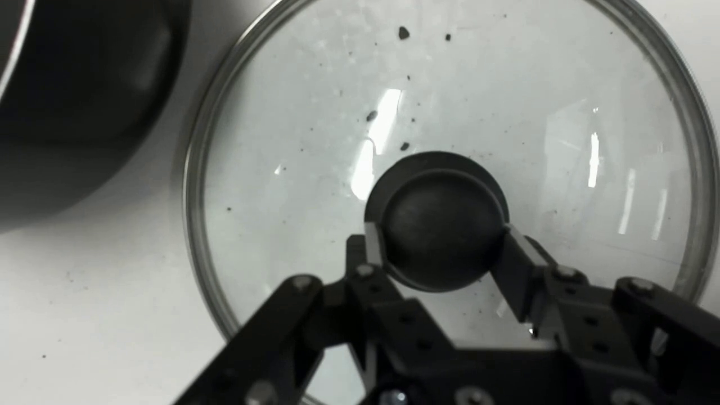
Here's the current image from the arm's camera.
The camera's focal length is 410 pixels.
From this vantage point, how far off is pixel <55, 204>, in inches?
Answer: 7.0 inches
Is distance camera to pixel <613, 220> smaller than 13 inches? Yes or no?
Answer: yes
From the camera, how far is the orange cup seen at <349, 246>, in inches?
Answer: I can't tell, because I don't see any orange cup.
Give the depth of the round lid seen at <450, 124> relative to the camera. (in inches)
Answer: 8.1 inches
